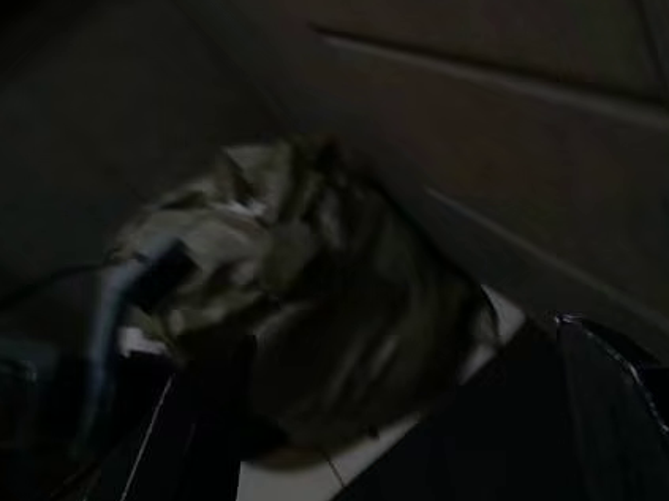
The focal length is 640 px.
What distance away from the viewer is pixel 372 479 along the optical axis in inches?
37.19

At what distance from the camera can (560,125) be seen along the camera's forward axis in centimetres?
41.3

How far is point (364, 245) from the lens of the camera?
989 millimetres

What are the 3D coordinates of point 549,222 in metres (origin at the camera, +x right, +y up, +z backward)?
(0.181, 0.024, -0.533)

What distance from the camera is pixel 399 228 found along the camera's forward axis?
1004 mm

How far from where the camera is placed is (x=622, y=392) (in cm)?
8.4

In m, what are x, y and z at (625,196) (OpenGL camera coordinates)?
(0.187, 0.035, -0.404)

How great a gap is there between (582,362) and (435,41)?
0.426m

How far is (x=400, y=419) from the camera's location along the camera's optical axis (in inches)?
38.51

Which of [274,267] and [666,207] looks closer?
[666,207]

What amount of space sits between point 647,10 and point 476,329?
0.778m

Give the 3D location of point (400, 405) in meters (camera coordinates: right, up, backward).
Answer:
(0.101, -0.234, -0.967)

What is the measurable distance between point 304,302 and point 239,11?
419 mm

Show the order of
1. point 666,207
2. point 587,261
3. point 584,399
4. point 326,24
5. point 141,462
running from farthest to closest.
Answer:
point 326,24 > point 587,261 > point 666,207 > point 584,399 > point 141,462

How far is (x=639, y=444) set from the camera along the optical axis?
0.078 m

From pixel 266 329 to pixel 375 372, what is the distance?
0.178 metres

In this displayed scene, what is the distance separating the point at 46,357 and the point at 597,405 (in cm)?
34.2

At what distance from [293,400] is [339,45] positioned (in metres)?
0.510

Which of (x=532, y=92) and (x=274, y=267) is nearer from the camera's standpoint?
(x=532, y=92)

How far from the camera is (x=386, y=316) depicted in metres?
0.963

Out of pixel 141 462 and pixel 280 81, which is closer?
pixel 141 462

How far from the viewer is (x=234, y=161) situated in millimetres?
1070

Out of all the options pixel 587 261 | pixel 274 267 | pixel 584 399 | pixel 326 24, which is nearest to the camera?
pixel 584 399
